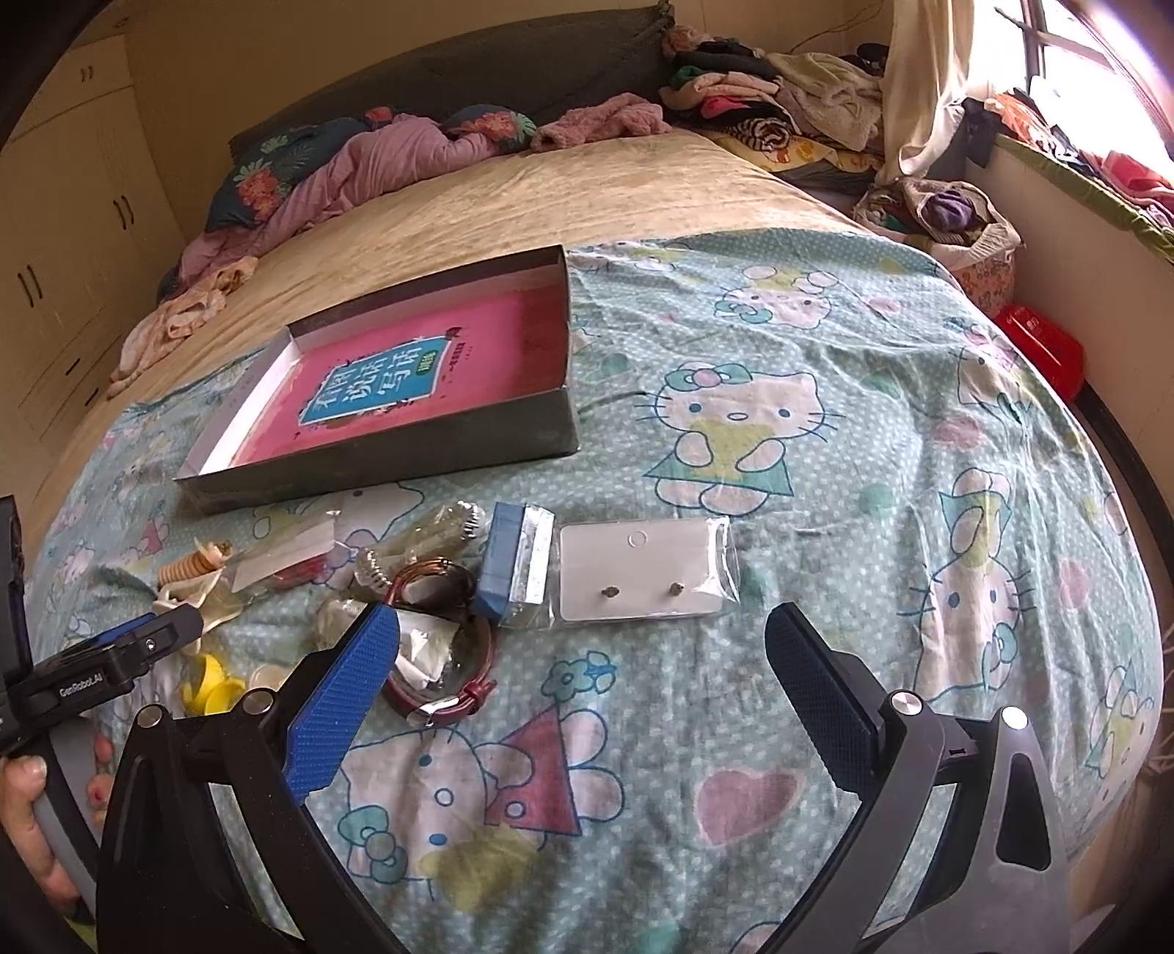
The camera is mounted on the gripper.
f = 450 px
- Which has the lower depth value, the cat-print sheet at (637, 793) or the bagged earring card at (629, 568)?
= cat-print sheet
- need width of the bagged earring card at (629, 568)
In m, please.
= 0.039
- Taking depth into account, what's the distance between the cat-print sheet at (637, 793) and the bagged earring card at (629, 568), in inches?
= 3.4
